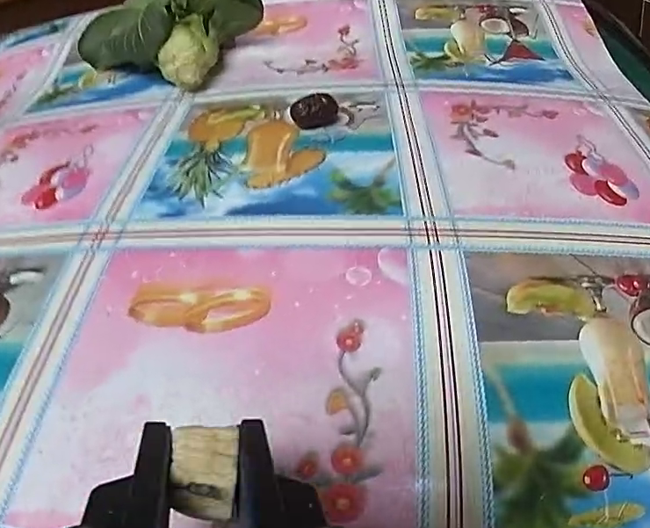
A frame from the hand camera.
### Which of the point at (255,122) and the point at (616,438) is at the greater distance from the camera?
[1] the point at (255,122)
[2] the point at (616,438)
1

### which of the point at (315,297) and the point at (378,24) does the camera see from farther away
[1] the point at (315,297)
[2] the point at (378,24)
2

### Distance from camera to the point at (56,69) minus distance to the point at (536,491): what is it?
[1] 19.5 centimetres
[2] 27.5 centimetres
2

